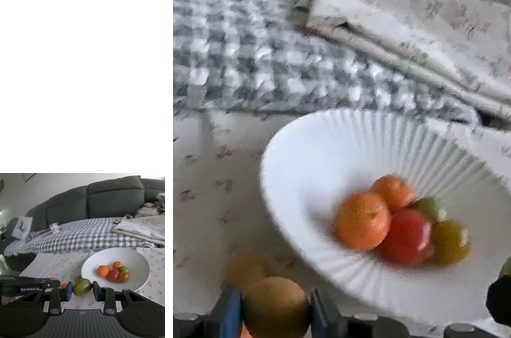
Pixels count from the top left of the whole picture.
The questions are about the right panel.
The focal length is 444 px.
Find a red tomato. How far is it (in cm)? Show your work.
Pixel: (408, 237)
Opposite edges: (396, 265), (419, 213)
Size in pixels = sqrt((419 - 396)^2 + (265 - 213)^2) = 57 px
True size ≈ 4.0 cm
Depth = focal length * true size / size in pixels = 444 * 4.0 / 57 = 31.2 cm
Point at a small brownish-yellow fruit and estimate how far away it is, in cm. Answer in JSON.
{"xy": [277, 311], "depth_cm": 13.4}
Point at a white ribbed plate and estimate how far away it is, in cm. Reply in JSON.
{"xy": [343, 144], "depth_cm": 35.7}
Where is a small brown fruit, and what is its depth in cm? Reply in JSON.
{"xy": [246, 270], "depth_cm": 25.5}
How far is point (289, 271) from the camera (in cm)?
28.4
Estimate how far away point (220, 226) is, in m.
0.30
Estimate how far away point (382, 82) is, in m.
0.44
